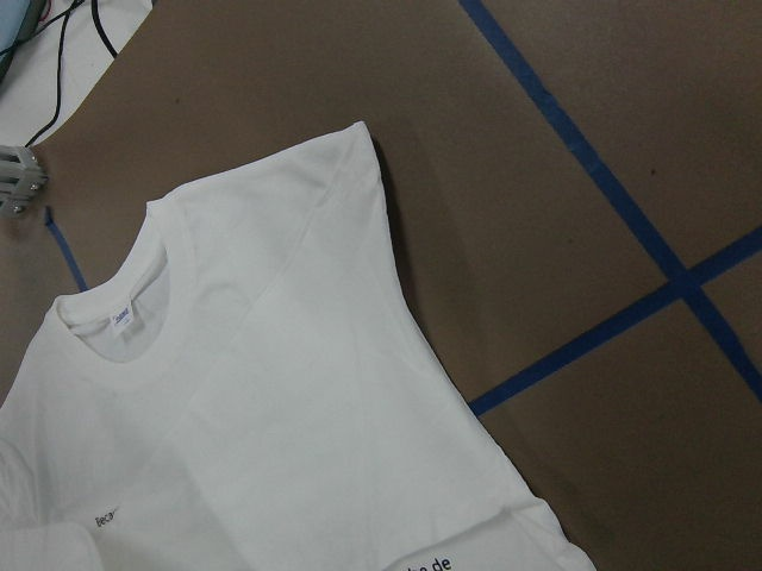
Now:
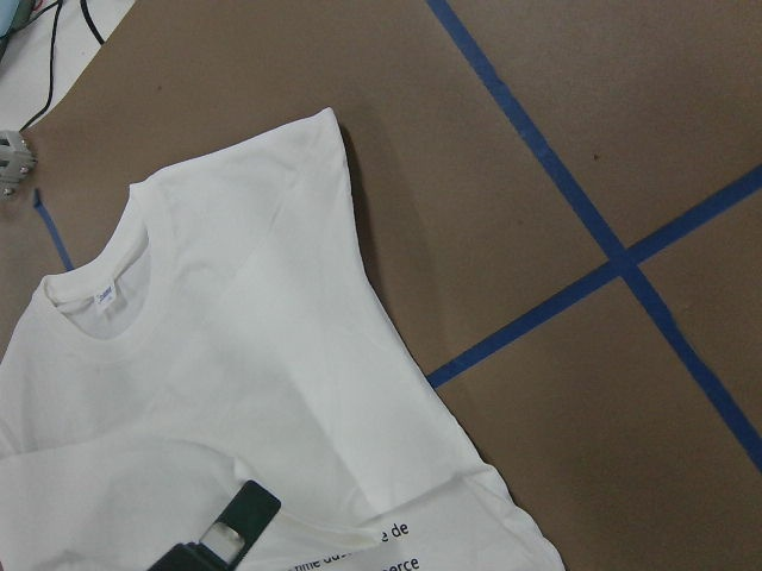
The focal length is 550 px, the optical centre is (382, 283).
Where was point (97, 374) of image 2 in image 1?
[113, 398]
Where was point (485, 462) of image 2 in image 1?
[535, 495]
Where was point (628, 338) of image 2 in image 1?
[690, 364]
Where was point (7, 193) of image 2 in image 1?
[17, 211]
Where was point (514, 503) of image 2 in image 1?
[568, 540]
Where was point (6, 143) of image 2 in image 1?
[16, 159]
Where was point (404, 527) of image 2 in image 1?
[446, 563]
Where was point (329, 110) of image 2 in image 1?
[361, 123]
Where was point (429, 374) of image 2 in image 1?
[471, 401]
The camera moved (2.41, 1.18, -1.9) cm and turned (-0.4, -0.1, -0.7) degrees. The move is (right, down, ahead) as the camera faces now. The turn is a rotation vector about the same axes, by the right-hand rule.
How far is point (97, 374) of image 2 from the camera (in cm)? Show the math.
In image 1: (113, 398)
Lens distortion: small
Corrected for the turn = (113, 398) rotated by (0.4, 0.1, 0.7) degrees = (113, 391)
Shift in y = 391 − 374 = 17 px
Pixels from centre = 391 − 283 = 108 px
Depth = (focal length × move down − pixels from centre × move ahead) / shift = (550 × 1.18 − 108 × (-1.9)) / 17 = (649 − (-205.2)) / 17 = 854.2 / 17 = 50.2 cm
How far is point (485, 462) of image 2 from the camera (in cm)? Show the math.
In image 1: (535, 495)
Lens distortion: small
Corrected for the turn = (535, 495) rotated by (0.4, 0.1, 0.7) degrees = (533, 493)
Shift in x = 533 − 485 = 48 px
Pixels from centre = 533 − 382 = 151 px
Depth = (focal length × move right − pixels from centre × move ahead) / shift = (550 × 2.41 − 151 × (-1.9)) / 48 = (1325.5 − (-286.9)) / 48 = 1612.4 / 48 = 33.6 cm
